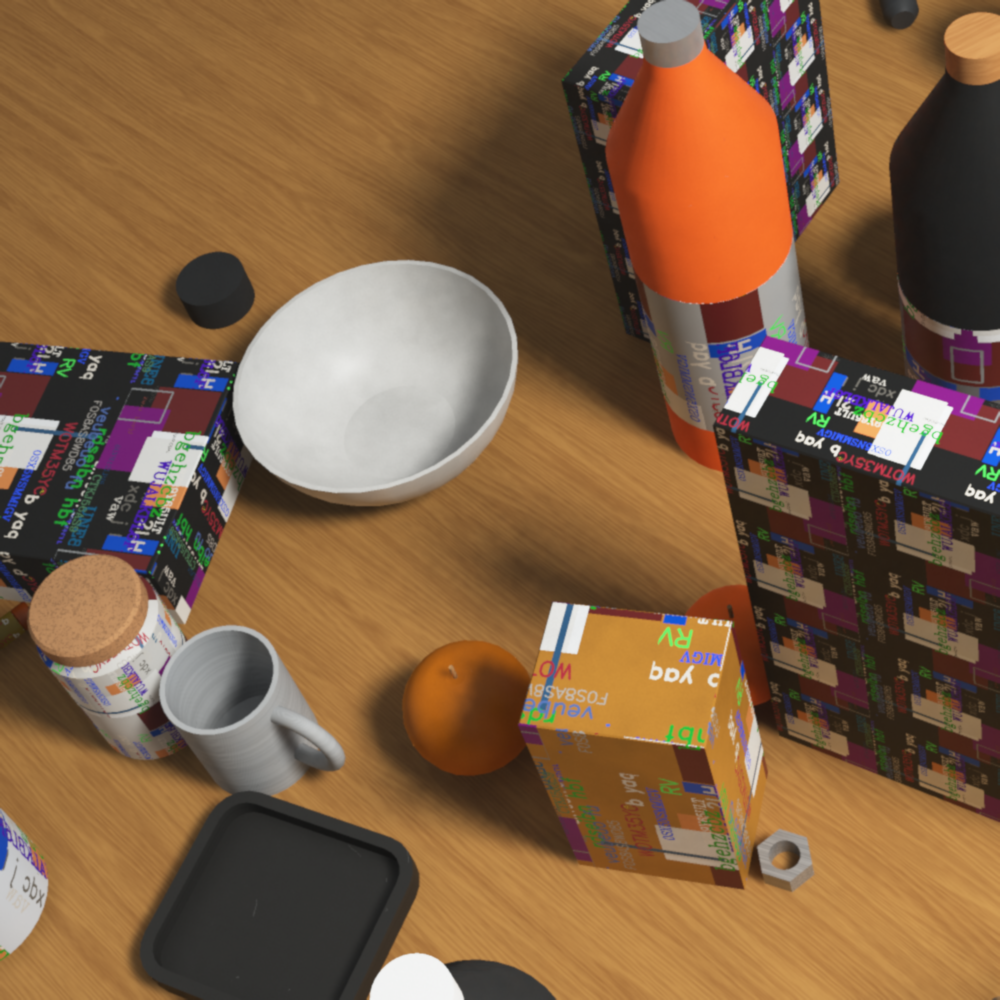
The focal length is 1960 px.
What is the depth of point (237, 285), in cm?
129.7
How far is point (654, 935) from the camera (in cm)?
100.1
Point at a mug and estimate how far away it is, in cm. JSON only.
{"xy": [229, 692], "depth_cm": 112.1}
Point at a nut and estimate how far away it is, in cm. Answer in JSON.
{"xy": [780, 846], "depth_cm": 100.6}
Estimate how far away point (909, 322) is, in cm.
101.7
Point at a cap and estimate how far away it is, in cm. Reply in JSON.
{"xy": [215, 290], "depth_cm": 129.9}
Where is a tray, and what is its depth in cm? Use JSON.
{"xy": [279, 906], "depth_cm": 105.3}
